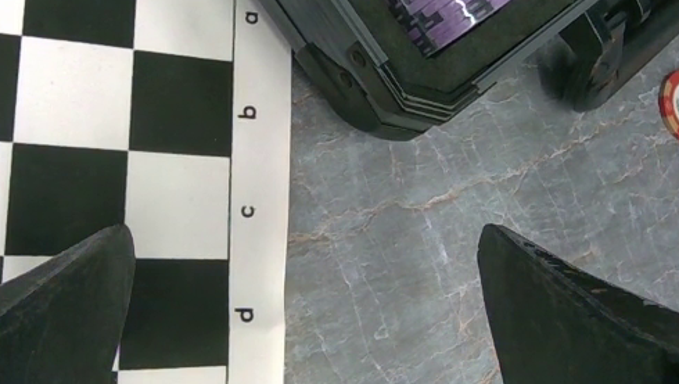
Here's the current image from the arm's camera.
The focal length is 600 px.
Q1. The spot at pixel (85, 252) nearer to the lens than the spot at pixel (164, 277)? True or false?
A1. True.

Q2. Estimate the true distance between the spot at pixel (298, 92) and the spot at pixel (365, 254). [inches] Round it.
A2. 3

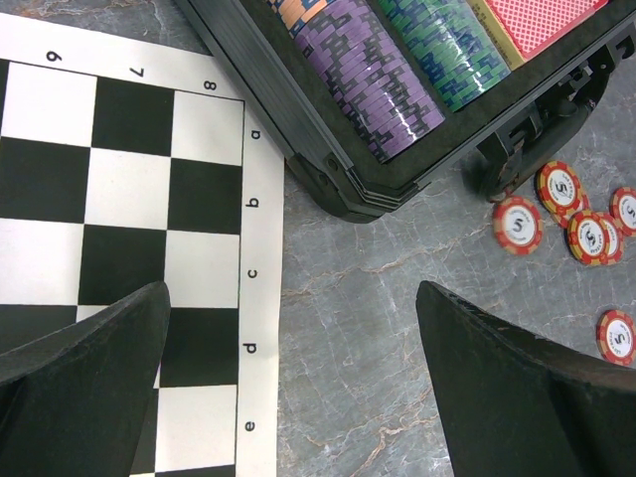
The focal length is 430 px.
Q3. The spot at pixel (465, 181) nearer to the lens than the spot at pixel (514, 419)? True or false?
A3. False.

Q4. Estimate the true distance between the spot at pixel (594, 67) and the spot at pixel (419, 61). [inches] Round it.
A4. 6

